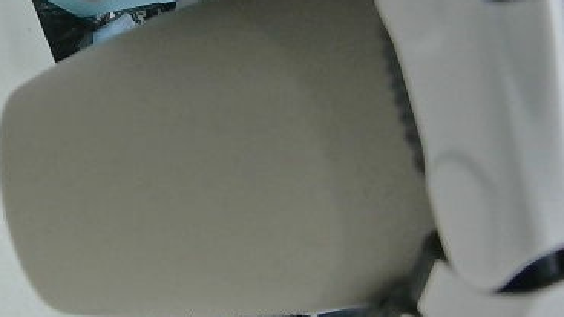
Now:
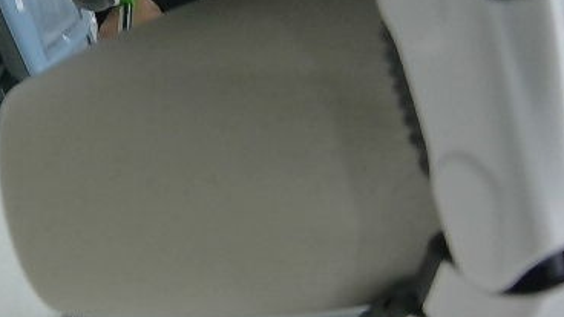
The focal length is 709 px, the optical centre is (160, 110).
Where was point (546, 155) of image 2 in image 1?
moved
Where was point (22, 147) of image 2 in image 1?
moved
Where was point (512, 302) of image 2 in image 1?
on the gripper
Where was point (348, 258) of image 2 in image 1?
moved
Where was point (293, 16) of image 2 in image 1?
moved
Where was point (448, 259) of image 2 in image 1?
on the gripper
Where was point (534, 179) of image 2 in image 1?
moved
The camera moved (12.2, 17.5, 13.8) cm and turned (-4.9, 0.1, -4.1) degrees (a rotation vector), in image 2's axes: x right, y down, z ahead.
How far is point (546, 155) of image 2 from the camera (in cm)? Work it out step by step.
Match in image 1: it moved, so can't triangulate
Depth ≈ 7.5 cm
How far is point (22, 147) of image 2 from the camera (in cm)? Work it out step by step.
Match in image 1: it moved, so can't triangulate
Depth ≈ 13.1 cm
